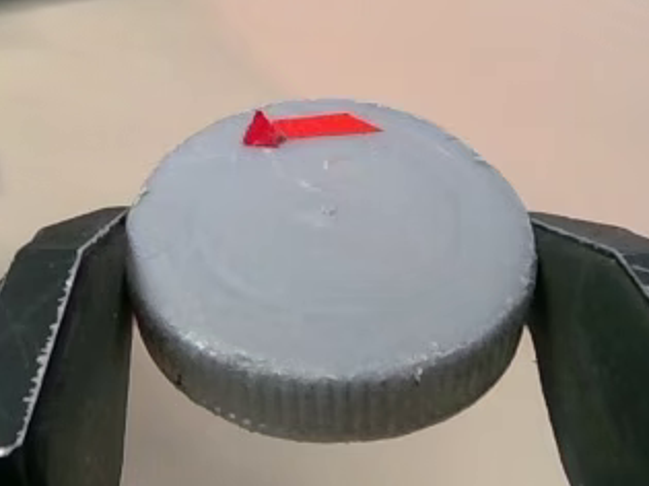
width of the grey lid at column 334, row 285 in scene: 44mm
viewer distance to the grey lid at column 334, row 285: 86mm
